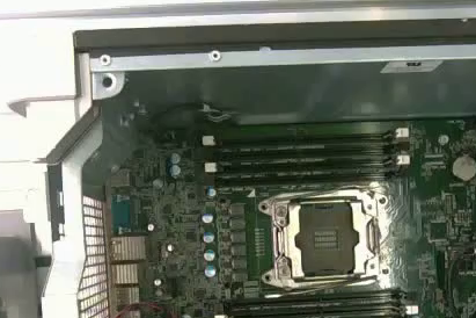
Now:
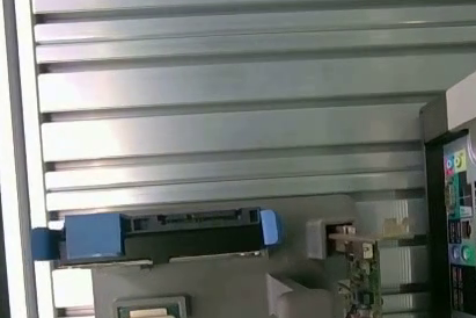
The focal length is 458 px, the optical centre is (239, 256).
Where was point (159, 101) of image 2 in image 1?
out of view
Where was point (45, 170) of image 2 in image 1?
out of view
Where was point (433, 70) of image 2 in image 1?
hidden
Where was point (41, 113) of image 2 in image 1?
out of view
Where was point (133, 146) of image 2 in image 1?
out of view
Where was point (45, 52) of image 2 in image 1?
out of view
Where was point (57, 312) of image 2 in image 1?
out of view
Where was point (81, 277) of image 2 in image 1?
out of view
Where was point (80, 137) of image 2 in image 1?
out of view
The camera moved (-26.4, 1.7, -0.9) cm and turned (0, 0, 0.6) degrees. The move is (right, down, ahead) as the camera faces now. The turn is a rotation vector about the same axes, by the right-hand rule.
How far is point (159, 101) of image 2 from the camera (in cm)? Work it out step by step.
Match in image 1: out of view, so can't triangulate
Estimated depth ≈ 37.4 cm
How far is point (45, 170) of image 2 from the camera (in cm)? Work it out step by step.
Match in image 1: out of view, so can't triangulate
Estimated depth ≈ 37.5 cm
